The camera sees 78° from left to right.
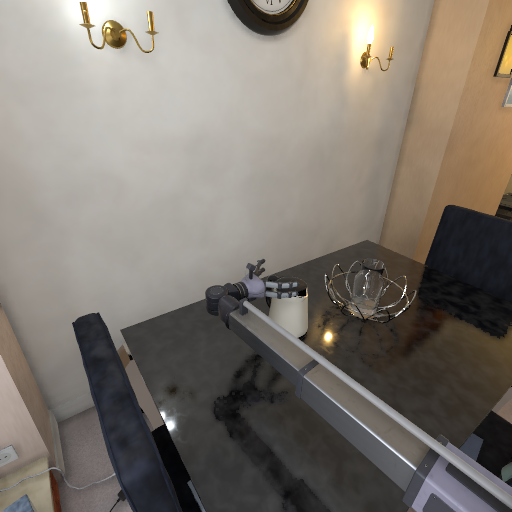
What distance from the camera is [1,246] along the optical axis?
49.17 inches

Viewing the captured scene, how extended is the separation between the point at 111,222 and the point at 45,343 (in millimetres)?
669

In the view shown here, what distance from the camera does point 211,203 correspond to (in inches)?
68.11

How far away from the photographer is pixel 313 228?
2.32 m

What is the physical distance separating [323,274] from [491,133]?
7.281 ft

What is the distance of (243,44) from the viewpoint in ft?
4.87

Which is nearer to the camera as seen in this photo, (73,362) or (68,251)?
(68,251)

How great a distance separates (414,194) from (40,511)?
2.90 metres

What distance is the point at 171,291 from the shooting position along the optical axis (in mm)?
1809

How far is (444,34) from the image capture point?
82.93 inches

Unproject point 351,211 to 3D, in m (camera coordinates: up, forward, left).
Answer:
(0.356, 2.509, -0.763)

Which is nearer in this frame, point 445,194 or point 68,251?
point 68,251

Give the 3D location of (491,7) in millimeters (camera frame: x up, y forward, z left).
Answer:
(1518, 1919, -1439)

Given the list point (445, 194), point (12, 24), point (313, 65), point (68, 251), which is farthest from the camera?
point (445, 194)

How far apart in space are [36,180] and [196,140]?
70.1 centimetres

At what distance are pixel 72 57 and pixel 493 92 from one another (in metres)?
2.78

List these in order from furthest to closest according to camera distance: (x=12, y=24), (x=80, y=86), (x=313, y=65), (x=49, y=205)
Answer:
(x=313, y=65) > (x=49, y=205) > (x=80, y=86) > (x=12, y=24)

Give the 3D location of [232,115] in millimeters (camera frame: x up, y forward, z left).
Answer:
(714, 1595, 119)

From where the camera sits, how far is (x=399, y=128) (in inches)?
96.10

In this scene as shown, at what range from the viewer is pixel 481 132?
2.51 meters

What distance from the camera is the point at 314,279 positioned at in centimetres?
155.4

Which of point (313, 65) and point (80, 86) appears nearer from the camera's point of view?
point (80, 86)

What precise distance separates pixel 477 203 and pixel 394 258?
1.97 m
